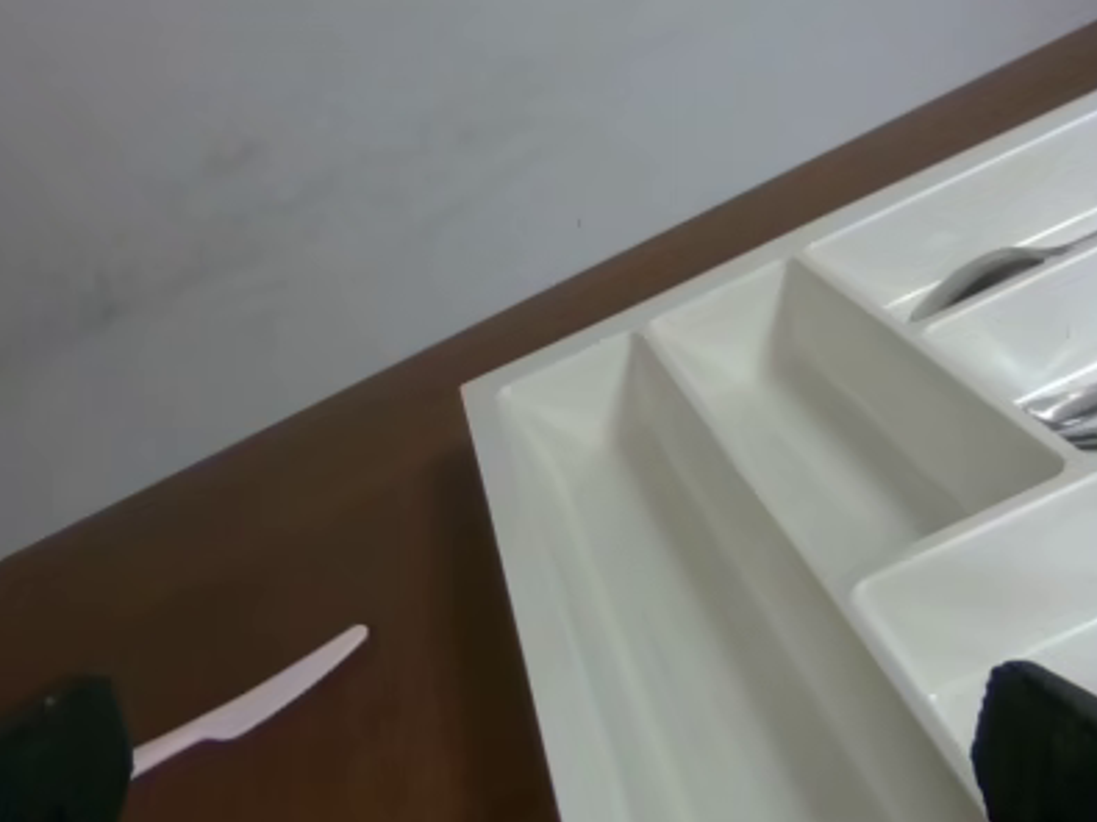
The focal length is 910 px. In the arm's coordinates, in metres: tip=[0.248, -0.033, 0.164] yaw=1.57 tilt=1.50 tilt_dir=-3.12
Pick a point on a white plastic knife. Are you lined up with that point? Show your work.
White plastic knife: pixel (268, 698)
Where the gripper would land if it went straight down: below the picture
Offset right in the picture ~ -0.202 m
Offset up in the picture ~ 0.205 m
Picture right, in the arm's axes = (cos(yaw), sin(yaw)) = (cos(1.57), sin(1.57)) = (0.001, 1.000)
Picture up, in the arm's axes = (-sin(yaw), cos(yaw)) = (-1.000, 0.001)
Move = offset right * picture right + offset up * picture up = -0.202 * (0.001, 1.000) + 0.205 * (-1.000, 0.001) = (-0.205, -0.202) m
Goal = tip + move = (0.248, -0.033) + (-0.205, -0.202) = (0.043, -0.235) m
Length of the move = sqrt((-0.205)**2 + (-0.202)**2) = 0.288 m
Lined up (within 0.02 m)? 0.288 >= 0.02, so no
